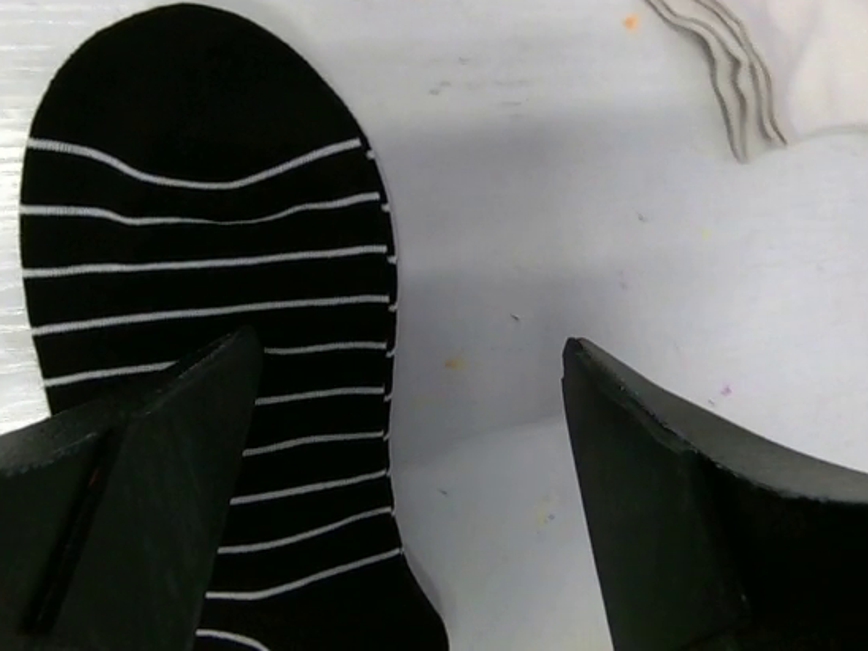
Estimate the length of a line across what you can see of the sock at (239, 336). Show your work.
Physical size: about 8.0 cm
Edge pixels: (39, 363), (394, 316)
Size in pixels = sqrt((394 - 39)^2 + (363 - 316)^2) = 358 px
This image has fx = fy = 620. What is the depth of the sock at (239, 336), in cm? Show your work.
Distance from the camera = focal length * physical size / size in pixels = 620 * 8.0 / 358 = 13.9 cm
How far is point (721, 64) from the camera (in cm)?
18.1
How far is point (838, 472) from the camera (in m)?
0.073
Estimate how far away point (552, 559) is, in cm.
18.9
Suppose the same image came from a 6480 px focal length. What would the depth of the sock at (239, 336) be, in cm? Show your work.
Distance from the camera = focal length * physical size / size in pixels = 6480 * 8.0 / 358 = 144.8 cm
